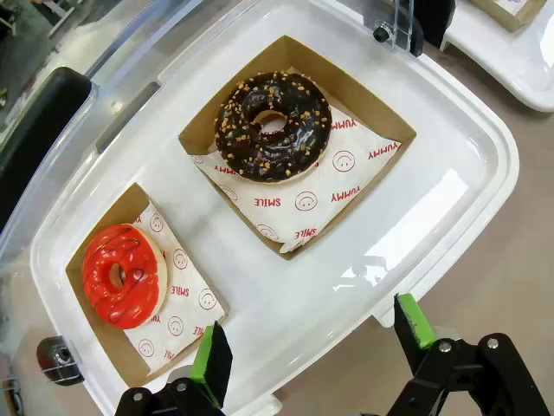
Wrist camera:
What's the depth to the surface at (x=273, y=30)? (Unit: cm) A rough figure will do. 27 cm.
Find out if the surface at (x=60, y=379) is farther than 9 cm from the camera Yep.
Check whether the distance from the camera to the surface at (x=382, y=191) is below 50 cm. Yep.
